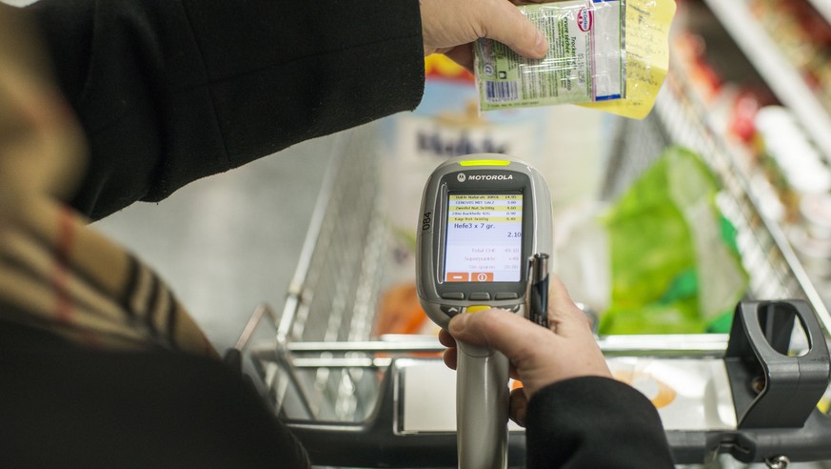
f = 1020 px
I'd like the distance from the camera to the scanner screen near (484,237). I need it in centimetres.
64 centimetres

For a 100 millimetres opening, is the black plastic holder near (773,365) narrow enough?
Yes

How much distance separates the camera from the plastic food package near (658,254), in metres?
1.00 metres

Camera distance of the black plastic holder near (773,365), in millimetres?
622 millimetres

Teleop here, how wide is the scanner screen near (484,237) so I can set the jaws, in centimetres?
5 centimetres

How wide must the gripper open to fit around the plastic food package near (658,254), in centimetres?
18 centimetres

